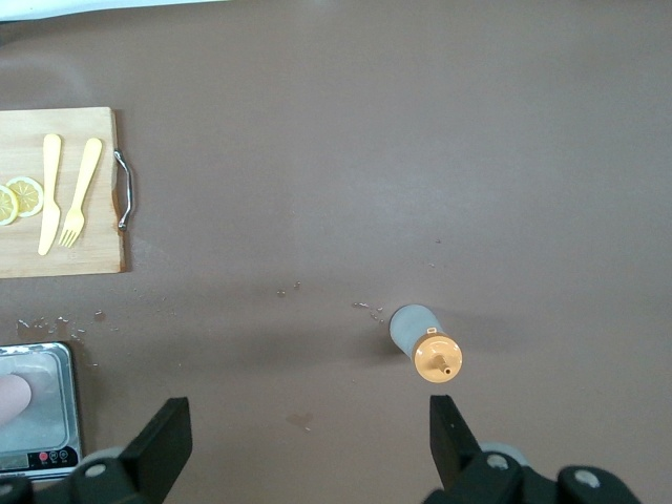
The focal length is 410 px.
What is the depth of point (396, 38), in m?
0.588
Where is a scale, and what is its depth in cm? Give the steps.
Location: (40, 445)
Endpoints: (38, 345), (41, 479)
Size in the image = sqrt((41 - 38)**2 + (479 - 345)**2) = 134 px
Physical size ~ 20.2 cm
Distance = focal length * physical size / size in the image = 410 * 20.2 / 134 = 61.8 cm
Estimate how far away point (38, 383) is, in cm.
57.2
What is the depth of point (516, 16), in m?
0.586
